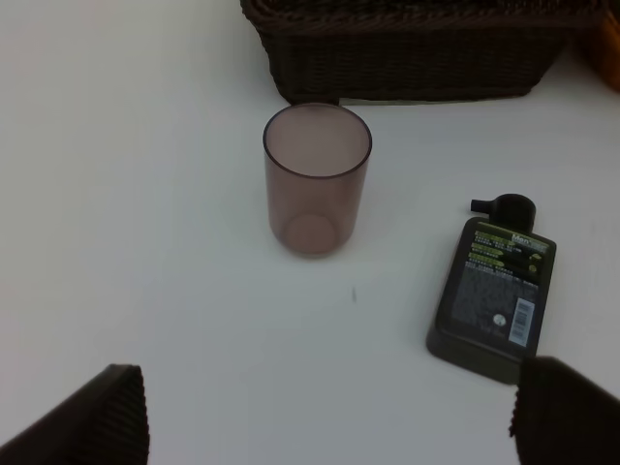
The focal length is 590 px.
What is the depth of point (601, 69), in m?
0.557
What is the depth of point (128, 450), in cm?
11.1
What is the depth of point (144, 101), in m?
0.521
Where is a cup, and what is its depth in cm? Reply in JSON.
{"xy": [317, 178], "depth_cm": 35.2}
